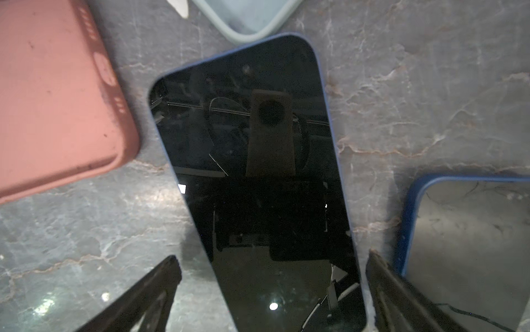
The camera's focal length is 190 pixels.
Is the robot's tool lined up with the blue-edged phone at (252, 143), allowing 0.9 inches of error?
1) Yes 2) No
2
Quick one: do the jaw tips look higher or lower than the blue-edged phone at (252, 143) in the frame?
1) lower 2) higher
1
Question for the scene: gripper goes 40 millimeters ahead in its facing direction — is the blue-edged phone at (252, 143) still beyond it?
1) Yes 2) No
2
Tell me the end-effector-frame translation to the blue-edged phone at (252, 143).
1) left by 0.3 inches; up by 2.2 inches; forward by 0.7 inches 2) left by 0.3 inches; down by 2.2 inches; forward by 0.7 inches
1
